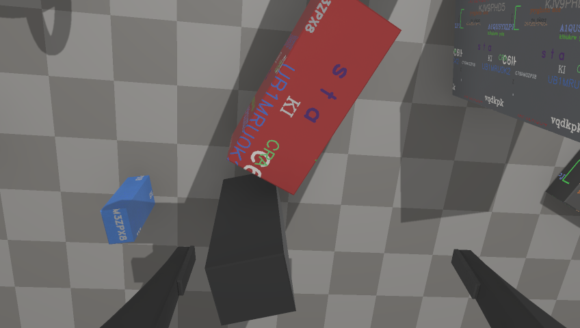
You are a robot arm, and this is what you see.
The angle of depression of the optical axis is 70 degrees.
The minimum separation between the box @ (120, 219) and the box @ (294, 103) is 68 millimetres.
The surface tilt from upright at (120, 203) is 0 degrees.
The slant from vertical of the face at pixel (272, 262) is 90 degrees.
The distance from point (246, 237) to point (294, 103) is 80 millimetres.
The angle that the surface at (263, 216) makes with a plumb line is 0 degrees.
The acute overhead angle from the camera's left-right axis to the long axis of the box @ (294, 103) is 59 degrees.
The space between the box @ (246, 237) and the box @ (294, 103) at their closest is 8 millimetres.
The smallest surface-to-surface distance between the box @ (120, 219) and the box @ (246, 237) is 53 millimetres.
